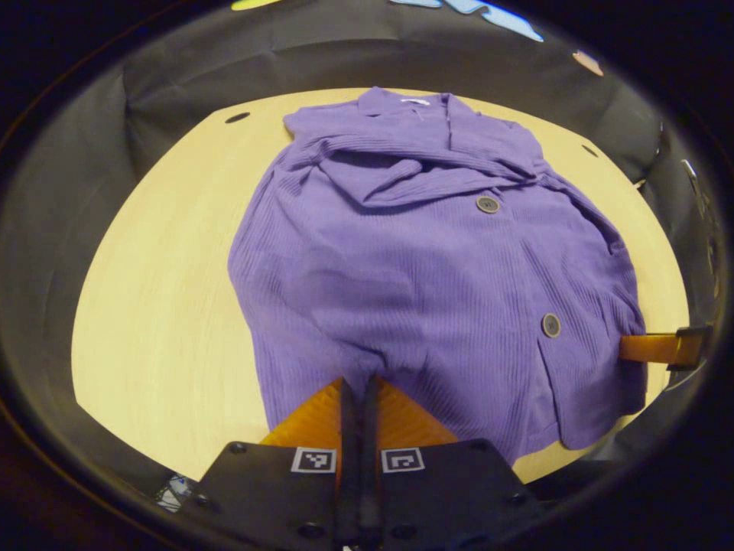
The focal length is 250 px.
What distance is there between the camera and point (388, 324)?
0.505 ft

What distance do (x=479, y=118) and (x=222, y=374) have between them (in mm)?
470

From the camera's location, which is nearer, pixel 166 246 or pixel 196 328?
pixel 196 328

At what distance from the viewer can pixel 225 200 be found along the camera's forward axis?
0.23 meters

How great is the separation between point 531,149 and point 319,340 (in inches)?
14.85

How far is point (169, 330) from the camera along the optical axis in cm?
15.9

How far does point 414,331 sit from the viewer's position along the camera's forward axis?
152 millimetres

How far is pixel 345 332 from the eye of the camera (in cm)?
15.0

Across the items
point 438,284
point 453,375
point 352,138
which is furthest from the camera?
point 352,138

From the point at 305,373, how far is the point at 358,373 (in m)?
0.04

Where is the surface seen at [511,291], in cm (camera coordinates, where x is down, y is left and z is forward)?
(1.3, -11.2, 16.6)

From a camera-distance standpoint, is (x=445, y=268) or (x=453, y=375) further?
(x=445, y=268)

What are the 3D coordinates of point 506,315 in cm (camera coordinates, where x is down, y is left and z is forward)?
(3.2, -10.2, 15.6)

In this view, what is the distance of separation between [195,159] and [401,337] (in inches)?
17.50

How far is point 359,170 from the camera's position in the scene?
0.22 meters

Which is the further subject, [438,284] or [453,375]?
[438,284]

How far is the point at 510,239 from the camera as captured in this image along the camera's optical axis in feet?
0.62

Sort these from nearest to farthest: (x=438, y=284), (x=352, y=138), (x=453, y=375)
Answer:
(x=453, y=375) < (x=438, y=284) < (x=352, y=138)

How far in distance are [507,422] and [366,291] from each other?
0.14 meters

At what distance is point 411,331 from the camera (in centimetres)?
15.2

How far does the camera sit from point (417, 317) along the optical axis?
6.22 inches

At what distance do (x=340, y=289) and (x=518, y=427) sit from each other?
16.8cm

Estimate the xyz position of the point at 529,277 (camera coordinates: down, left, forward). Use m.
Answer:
(0.001, -0.137, 0.174)
